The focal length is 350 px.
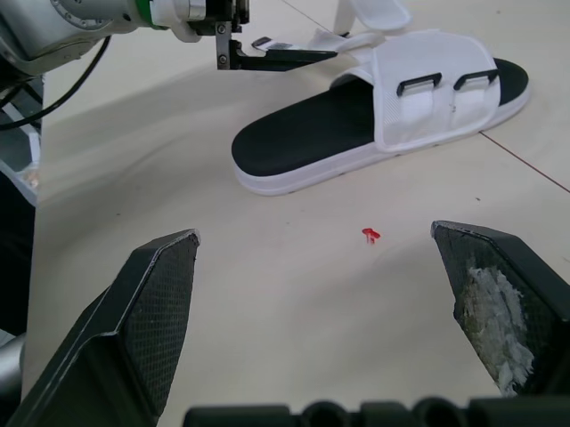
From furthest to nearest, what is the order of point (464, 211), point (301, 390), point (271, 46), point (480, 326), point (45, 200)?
point (271, 46)
point (45, 200)
point (464, 211)
point (301, 390)
point (480, 326)

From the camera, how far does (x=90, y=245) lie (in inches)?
11.25

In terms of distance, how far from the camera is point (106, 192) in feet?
1.059

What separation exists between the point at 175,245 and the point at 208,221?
7.60 inches

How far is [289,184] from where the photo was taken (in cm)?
28.0

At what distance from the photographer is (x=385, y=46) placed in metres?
0.283

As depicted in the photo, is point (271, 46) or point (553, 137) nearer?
point (553, 137)

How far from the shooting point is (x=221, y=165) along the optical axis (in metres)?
0.313

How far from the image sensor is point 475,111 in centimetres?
27.2

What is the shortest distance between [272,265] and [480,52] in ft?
0.756

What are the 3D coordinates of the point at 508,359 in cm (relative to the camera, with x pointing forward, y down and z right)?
(6.9, 2.9, 4.5)

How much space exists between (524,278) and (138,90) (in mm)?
466

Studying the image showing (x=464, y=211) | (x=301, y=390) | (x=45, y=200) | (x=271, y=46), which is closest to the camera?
(x=301, y=390)

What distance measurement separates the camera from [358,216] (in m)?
0.252

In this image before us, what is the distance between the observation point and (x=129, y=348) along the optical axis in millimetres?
61

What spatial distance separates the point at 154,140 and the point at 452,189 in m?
0.285

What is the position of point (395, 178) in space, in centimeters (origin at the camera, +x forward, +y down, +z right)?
(26.6, -2.8, 8.3)

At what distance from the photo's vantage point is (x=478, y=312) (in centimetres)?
7.8

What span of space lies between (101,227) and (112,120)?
6.53 inches

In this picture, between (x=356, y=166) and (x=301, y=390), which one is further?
(x=356, y=166)

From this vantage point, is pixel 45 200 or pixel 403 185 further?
pixel 45 200

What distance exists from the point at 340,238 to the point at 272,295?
6.2cm

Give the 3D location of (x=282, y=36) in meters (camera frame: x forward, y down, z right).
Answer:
(0.454, -0.234, -0.005)
